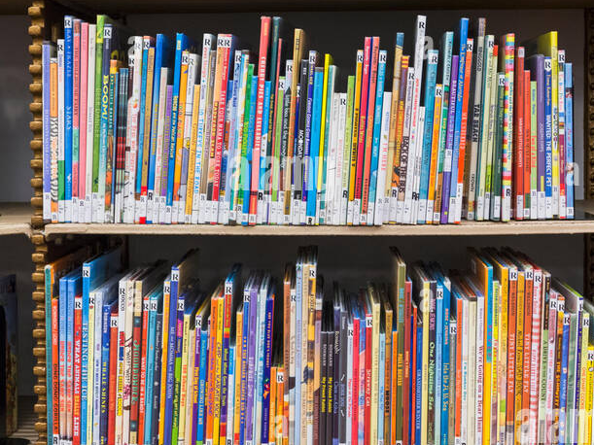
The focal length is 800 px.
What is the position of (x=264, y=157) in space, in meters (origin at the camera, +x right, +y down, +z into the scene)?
(-0.06, -0.12, 1.46)

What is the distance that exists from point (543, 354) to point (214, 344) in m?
0.61

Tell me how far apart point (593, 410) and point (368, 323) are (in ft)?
1.47

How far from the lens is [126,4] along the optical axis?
166 cm

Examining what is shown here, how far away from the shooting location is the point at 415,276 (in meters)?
1.62

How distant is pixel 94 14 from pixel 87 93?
37 cm

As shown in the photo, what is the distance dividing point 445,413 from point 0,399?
90cm

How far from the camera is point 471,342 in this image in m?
1.49

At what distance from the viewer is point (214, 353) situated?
1.49 metres

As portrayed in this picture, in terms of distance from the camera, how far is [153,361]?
149 centimetres

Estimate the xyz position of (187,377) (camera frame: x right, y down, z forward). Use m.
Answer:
(-0.21, 0.29, 1.49)

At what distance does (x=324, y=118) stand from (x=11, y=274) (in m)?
0.83

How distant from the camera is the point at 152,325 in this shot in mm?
1485

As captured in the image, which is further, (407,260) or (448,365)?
(407,260)

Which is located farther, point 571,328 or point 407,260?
point 407,260

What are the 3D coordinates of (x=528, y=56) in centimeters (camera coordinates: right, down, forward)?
(45, -33, 157)

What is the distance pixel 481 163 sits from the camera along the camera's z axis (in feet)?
4.88

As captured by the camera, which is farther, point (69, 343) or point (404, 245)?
point (404, 245)

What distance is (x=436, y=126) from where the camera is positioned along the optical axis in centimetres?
146

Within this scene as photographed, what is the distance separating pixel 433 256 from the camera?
191cm

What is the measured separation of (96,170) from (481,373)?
81cm
